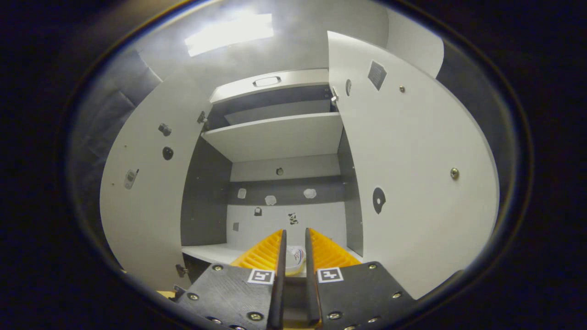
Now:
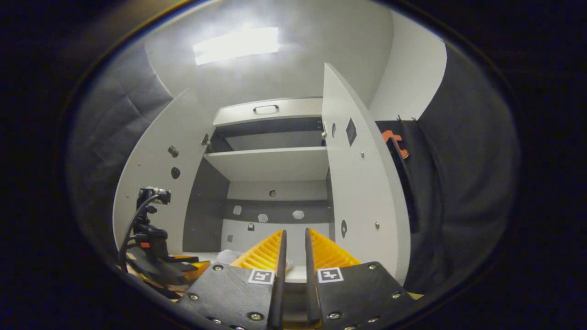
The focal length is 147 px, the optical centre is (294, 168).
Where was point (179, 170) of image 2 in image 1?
[172, 150]
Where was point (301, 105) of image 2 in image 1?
[305, 75]
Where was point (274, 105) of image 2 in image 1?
[276, 76]
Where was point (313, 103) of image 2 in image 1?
[318, 73]
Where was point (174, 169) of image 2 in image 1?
[166, 149]
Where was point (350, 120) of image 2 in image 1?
[373, 63]
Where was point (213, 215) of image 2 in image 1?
[215, 201]
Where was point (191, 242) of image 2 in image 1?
[192, 234]
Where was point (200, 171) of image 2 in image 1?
[197, 152]
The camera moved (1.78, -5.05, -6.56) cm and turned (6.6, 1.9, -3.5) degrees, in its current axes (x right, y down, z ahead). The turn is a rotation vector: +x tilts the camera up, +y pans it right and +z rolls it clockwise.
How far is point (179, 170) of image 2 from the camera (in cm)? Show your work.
In image 1: (172, 150)
Lens distortion: too large to triangulate
Depth ≈ 36.7 cm
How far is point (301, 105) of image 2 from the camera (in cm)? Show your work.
In image 1: (305, 75)
Lens distortion: too large to triangulate
Depth ≈ 58.4 cm
